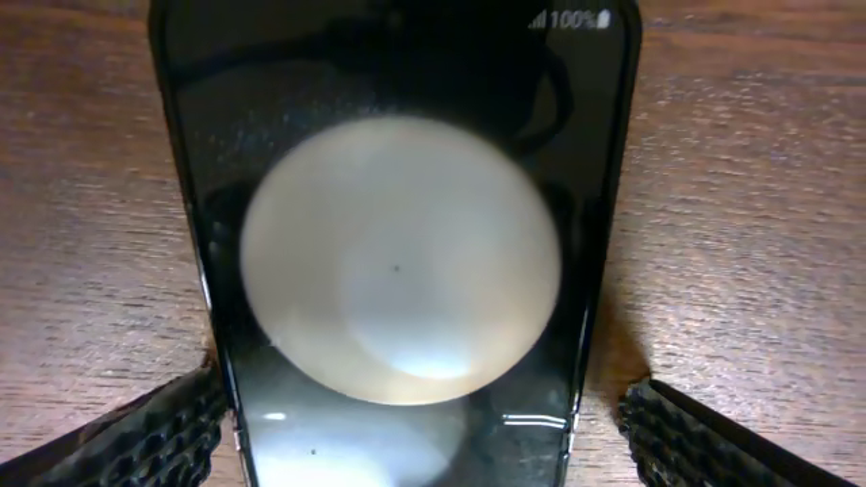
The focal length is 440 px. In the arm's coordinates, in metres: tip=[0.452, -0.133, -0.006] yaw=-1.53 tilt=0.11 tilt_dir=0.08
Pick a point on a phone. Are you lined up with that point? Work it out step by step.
Phone: at (278, 68)
Where the gripper would land: (429, 399)
Gap right in the image ≈ -0.023 m
Gap up in the image ≈ 0.067 m
Image right, in the arm's axes = (cos(yaw), sin(yaw)) = (cos(-1.53), sin(-1.53)) = (0.041, -0.999)
Image up, in the arm's axes = (-sin(yaw), cos(yaw)) = (0.999, 0.041)
Move = gap right · image right + gap up · image up = -0.023 · (0.041, -0.999) + 0.067 · (0.999, 0.041) = (0.066, 0.026) m
Goal = tip + move = (0.452, -0.133) + (0.066, 0.026) = (0.518, -0.107) m
Length of the move = √(0.066² + 0.026²) = 0.071 m
Lined up (within 0.02 m)? 0.071 ≥ 0.02, so no
